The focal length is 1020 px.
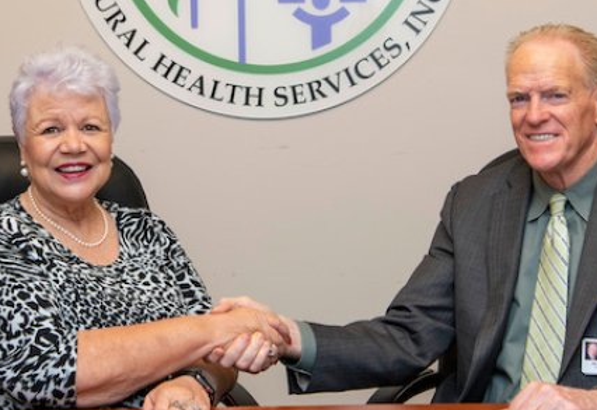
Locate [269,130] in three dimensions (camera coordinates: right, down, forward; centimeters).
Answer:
(-10, -25, 339)

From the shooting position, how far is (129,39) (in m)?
3.35

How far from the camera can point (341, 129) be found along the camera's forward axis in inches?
133

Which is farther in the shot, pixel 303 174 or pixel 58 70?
pixel 303 174

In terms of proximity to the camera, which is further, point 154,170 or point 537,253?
point 154,170

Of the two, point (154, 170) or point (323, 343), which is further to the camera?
point (154, 170)

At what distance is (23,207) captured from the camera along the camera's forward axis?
2466 millimetres

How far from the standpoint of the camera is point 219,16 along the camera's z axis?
3338 mm

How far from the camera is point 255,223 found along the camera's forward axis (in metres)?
3.46

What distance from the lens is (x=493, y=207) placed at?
2575 millimetres

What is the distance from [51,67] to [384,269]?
1495 millimetres

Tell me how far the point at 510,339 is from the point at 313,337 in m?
0.48

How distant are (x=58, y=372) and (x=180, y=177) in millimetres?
1413

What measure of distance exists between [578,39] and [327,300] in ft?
4.67

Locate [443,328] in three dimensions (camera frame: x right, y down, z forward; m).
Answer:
(0.37, 0.32, 2.60)

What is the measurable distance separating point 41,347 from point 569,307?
1182 mm

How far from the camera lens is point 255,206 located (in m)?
3.45

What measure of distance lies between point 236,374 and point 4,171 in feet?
2.62

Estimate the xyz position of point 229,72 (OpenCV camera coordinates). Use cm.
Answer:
(-23, -44, 336)

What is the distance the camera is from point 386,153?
3.40 meters

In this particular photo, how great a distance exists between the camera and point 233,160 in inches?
134
